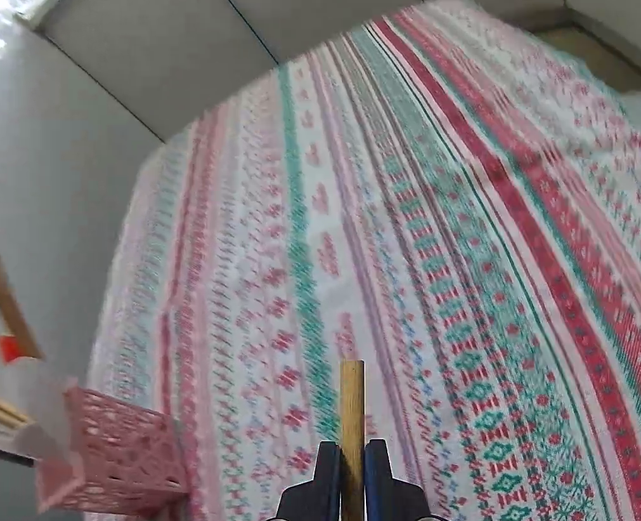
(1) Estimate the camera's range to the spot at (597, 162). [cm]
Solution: 22.9 cm
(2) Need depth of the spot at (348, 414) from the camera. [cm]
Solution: 11.4 cm
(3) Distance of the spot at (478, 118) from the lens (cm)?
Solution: 31.5 cm
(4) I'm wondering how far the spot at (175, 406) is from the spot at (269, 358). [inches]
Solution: 4.1 in
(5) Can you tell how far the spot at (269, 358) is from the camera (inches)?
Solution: 10.9 in
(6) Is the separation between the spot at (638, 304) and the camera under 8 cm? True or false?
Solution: false
